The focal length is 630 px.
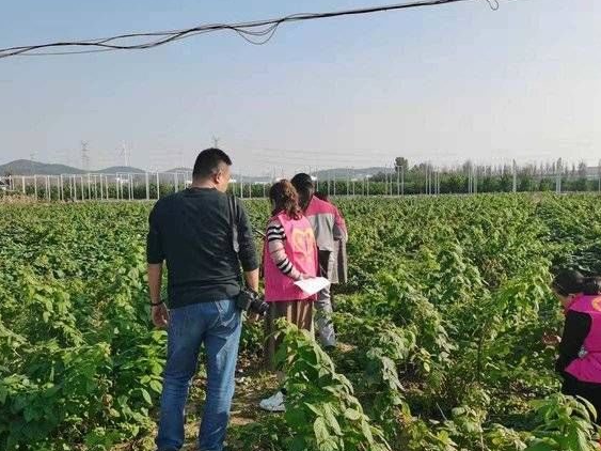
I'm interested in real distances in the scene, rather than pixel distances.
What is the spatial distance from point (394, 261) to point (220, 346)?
18.2ft

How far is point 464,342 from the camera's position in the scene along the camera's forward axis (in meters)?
4.53

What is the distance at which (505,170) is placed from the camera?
199 ft

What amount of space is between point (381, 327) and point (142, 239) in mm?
9831

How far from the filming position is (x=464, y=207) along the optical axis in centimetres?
2160

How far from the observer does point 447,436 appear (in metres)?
2.73

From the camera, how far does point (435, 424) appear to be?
3975mm

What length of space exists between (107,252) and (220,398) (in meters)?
9.64

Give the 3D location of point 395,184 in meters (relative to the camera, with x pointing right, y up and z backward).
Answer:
(8.47, 3.65, -56.10)

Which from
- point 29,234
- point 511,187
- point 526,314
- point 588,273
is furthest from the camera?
point 511,187

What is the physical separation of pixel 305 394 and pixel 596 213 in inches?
630

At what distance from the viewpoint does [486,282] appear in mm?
8350

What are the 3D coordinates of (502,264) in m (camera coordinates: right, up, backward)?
(2.87, -0.55, -8.84)

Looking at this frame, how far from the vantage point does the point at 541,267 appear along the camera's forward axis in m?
4.82

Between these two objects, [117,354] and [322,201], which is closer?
[117,354]

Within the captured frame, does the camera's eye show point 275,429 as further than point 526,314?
No

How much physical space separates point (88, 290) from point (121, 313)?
2.35 meters

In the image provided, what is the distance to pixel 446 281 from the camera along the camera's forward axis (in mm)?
5677

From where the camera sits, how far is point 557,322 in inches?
175

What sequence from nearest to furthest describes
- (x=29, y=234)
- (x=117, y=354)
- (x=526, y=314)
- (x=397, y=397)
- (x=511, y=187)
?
(x=397, y=397) → (x=117, y=354) → (x=526, y=314) → (x=29, y=234) → (x=511, y=187)

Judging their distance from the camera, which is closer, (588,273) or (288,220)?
(288,220)

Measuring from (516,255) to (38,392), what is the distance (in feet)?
21.8

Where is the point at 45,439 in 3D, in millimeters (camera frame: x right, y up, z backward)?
(-1394, -1172, -3478)
